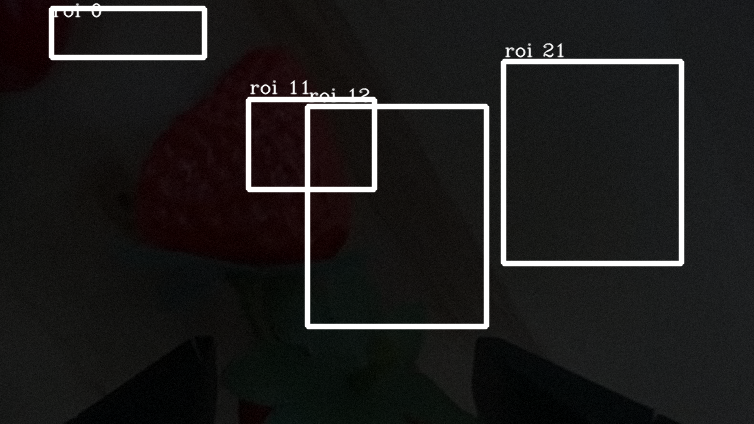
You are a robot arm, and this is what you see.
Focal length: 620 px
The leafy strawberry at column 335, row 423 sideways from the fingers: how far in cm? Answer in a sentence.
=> The lateral offset of the leafy strawberry at column 335, row 423 from the gripper fingertips is 0.5 cm to the left.
